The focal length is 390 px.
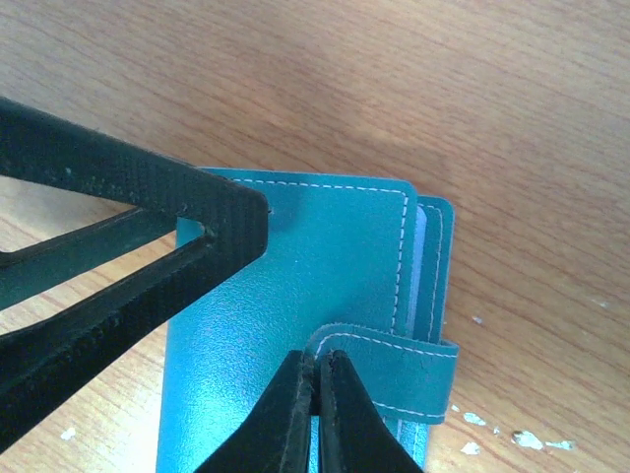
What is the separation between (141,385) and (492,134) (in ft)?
0.464

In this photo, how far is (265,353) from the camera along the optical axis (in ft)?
0.348

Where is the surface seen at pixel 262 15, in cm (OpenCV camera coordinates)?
(-1.7, -7.2, 12.6)

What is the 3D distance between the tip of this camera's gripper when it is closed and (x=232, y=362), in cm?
2.8

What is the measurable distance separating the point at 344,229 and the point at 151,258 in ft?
0.237

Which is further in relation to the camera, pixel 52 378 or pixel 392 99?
pixel 392 99

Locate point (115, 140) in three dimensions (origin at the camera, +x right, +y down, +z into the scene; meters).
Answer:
(-0.033, -0.016, 0.064)

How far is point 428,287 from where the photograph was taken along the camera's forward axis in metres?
0.106

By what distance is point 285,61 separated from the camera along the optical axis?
12.5 cm

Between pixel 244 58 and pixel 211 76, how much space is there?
13mm

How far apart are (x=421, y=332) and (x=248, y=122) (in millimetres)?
85

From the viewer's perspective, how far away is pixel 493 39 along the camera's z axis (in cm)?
11.3

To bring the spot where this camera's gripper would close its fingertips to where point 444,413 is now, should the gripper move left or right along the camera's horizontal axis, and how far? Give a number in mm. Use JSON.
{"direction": "right", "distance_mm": 33}

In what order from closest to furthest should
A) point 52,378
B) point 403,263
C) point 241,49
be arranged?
point 52,378 → point 403,263 → point 241,49

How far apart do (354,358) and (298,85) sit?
0.085m

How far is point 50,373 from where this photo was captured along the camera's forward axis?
0.204 ft

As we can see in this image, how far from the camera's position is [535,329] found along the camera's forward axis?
4.36 inches

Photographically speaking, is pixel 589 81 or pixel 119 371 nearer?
pixel 589 81

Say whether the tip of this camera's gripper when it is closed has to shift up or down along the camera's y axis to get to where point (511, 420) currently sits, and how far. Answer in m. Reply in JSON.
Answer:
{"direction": "down", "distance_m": 0.022}

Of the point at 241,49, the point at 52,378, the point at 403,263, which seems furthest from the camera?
the point at 241,49

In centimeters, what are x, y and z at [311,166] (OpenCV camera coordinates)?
(-0.1, -2.2, 12.3)

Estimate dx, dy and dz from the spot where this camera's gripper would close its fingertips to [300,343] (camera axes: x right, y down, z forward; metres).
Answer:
(-0.005, -0.003, 0.009)

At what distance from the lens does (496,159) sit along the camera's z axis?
113 millimetres

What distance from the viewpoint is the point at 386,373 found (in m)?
0.098

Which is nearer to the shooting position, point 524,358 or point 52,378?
point 52,378

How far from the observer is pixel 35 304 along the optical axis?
0.465ft

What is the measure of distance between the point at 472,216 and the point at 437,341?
38 mm
